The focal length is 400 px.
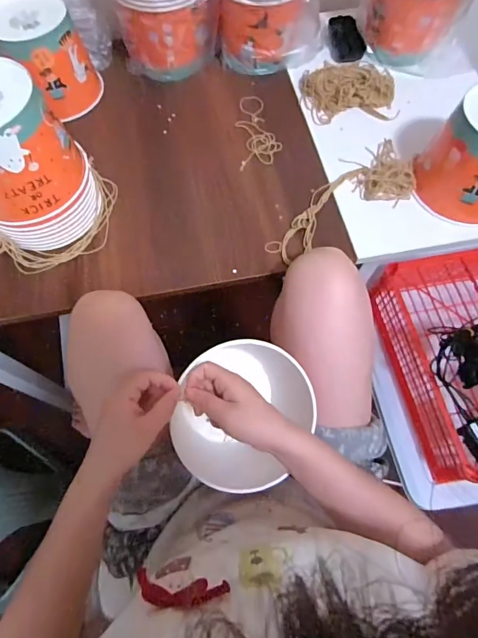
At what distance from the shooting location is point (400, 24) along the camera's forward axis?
684 mm

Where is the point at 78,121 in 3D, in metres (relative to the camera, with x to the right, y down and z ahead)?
(-0.283, -0.350, 0.677)

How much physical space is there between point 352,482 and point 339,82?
25.13 inches

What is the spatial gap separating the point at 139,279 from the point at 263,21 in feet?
1.56

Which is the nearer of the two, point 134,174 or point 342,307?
point 342,307

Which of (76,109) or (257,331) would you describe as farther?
(76,109)

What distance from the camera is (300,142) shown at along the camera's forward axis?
0.68 metres

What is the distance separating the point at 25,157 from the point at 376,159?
530 millimetres

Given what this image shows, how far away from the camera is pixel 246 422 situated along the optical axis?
16.20 inches

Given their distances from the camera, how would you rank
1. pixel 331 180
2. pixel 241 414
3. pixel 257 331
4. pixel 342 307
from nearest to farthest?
pixel 241 414 → pixel 342 307 → pixel 257 331 → pixel 331 180

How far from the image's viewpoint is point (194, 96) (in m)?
0.71

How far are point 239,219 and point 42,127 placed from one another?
0.30 meters

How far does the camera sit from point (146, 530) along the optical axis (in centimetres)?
50.8

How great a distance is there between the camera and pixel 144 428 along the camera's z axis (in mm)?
392

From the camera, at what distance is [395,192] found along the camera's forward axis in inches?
25.11

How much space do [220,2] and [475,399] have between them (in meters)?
0.88

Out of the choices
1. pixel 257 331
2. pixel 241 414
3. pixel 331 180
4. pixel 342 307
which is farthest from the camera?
pixel 331 180

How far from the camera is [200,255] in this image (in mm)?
597

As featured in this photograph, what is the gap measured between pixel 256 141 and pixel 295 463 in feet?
1.70

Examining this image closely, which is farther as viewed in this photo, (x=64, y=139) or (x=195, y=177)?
(x=195, y=177)

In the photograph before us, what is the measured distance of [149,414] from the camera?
1.304 ft

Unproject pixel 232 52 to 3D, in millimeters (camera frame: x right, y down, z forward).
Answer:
(-12, -488, 706)

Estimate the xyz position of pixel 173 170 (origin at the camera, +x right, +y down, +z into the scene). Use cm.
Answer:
(-11.1, -25.1, 65.7)
